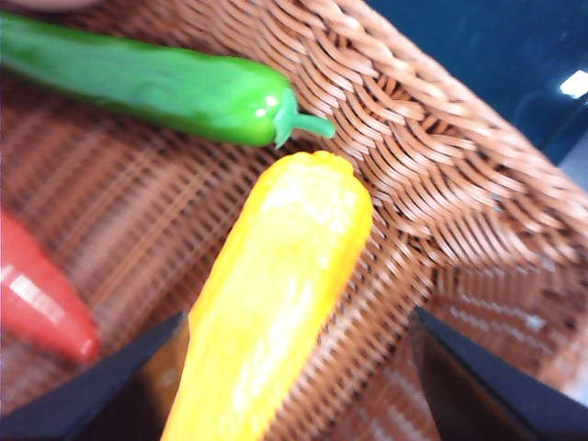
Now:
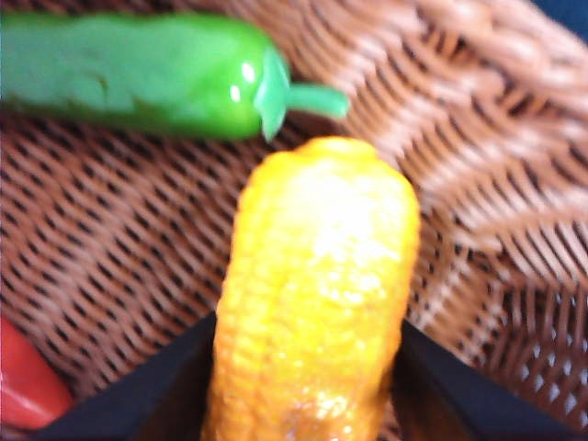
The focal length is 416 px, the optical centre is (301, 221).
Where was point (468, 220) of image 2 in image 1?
[406, 212]
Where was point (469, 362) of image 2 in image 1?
[406, 320]
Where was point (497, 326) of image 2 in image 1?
[427, 294]
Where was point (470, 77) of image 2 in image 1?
[404, 106]
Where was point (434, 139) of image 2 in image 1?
[382, 149]
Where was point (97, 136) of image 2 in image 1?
[142, 132]
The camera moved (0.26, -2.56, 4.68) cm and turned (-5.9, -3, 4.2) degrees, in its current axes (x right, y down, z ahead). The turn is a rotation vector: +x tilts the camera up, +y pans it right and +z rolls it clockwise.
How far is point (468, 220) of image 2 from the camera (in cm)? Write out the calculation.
In image 1: (406, 212)
Lens distortion: small
Corrected for the turn = (406, 212) rotated by (5.9, 3, -4.2) degrees = (428, 160)
Disparity in y = 160 - 220 = -60 px
Pixels from centre = 160 - 221 = -61 px
Depth = (focal length * move down - pixels from centre * move ahead) / disparity = (416 * (-2.56) - (-61) * 4.68) / (-60) = (-1064.96 - (-285.48)) / (-60) = -779.48 / (-60) = 13.0 cm
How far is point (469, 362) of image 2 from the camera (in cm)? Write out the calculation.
In image 1: (406, 320)
Lens distortion: small
Corrected for the turn = (406, 320) rotated by (5.9, 3, -4.2) degrees = (433, 268)
Disparity in y = 268 - 362 = -94 px
Pixels from centre = 268 - 221 = 47 px
Depth = (focal length * move down - pixels from centre * move ahead) / disparity = (416 * (-2.56) - 47 * 4.68) / (-94) = (-1064.96 - 219.96) / (-94) = -1284.92 / (-94) = 13.7 cm
